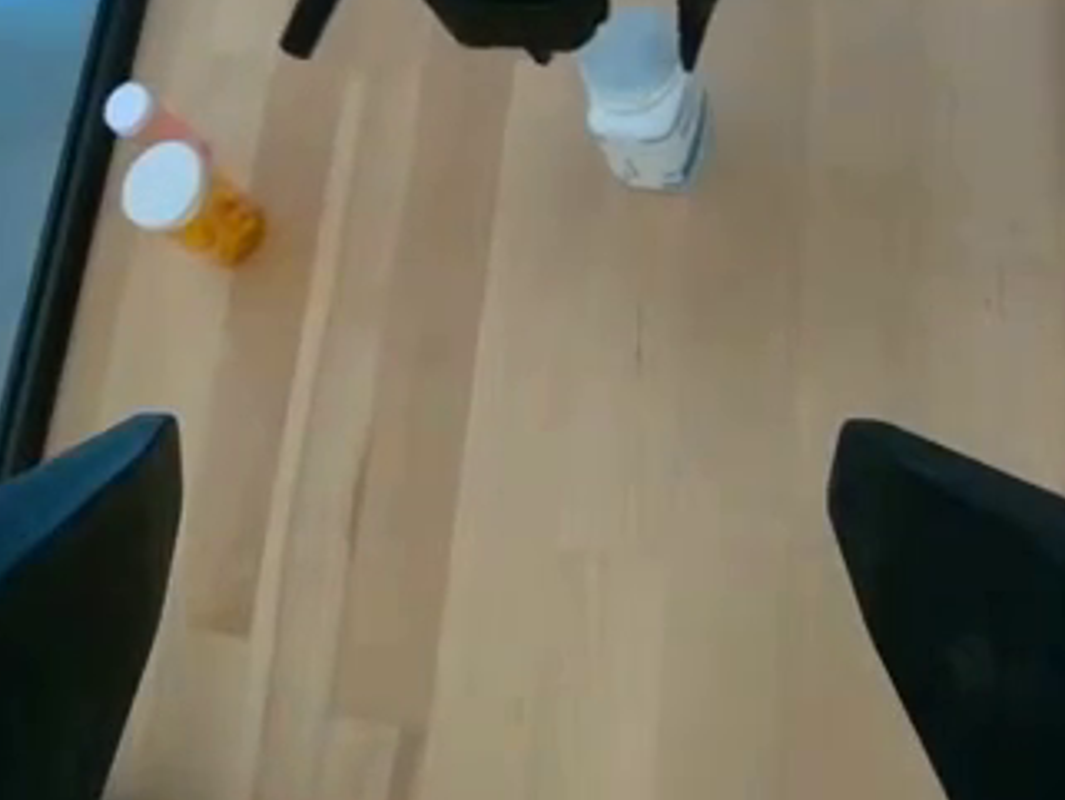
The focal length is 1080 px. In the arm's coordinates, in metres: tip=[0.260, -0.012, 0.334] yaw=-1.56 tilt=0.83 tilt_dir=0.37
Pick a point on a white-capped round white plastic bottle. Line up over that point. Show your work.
White-capped round white plastic bottle: at (645, 91)
Going straight down, the gripper lands at: (767, 689)
Offset right in the image ≈ -0.011 m
Offset up in the image ≈ 0.216 m
Image right, in the arm's axes = (cos(yaw), sin(yaw)) = (cos(-1.56), sin(-1.56)) = (0.011, -1.000)
Image up, in the arm's axes = (-sin(yaw), cos(yaw)) = (1.000, 0.011)
Move = offset right × image right + offset up × image up = -0.011 × (0.011, -1.000) + 0.216 × (1.000, 0.011) = (0.216, 0.013) m
New position = tip + move = (0.260, -0.012) + (0.216, 0.013) = (0.476, 0.001) m
Length of the move = √(0.216² + 0.013²) = 0.216 m
Already lined up (within 0.02 m)? 0.216 ≥ 0.02, so no
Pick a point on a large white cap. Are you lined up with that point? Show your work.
Large white cap: at (167, 180)
Going straight down, the gripper lands at: (767, 689)
Offset right in the image ≈ -0.241 m
Offset up in the image ≈ 0.232 m
Image right, in the arm's axes = (cos(yaw), sin(yaw)) = (cos(-1.56), sin(-1.56)) = (0.011, -1.000)
Image up, in the arm's axes = (-sin(yaw), cos(yaw)) = (1.000, 0.011)
Move = offset right × image right + offset up × image up = -0.241 × (0.011, -1.000) + 0.232 × (1.000, 0.011) = (0.229, 0.244) m
New position = tip + move = (0.260, -0.012) + (0.229, 0.244) = (0.489, 0.232) m
Length of the move = √(0.229² + 0.244²) = 0.335 m
Lined up (within 0.02 m)? 0.335 ≥ 0.02, so no
